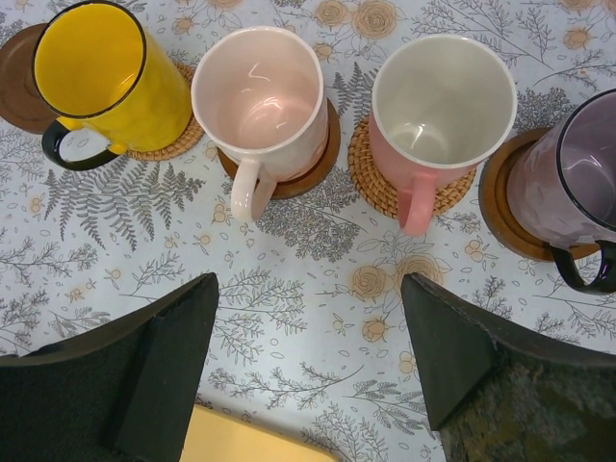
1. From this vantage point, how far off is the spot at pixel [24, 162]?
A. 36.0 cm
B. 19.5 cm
A
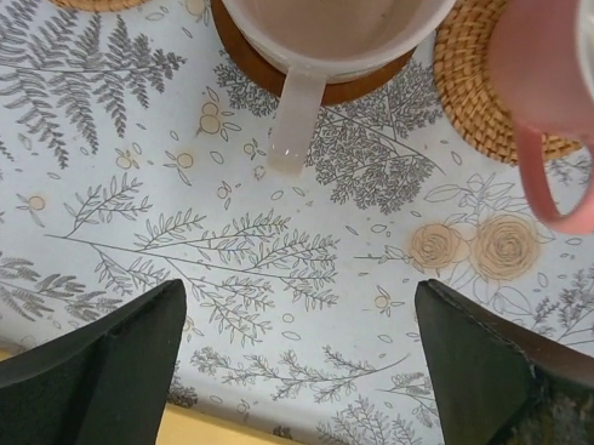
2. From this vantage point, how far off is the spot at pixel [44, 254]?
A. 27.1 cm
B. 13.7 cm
A
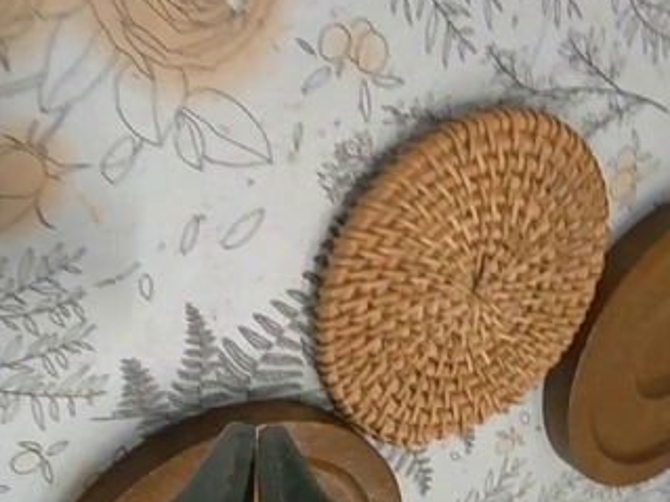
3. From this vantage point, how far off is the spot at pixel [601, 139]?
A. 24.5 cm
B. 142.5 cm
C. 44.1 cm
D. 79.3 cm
A
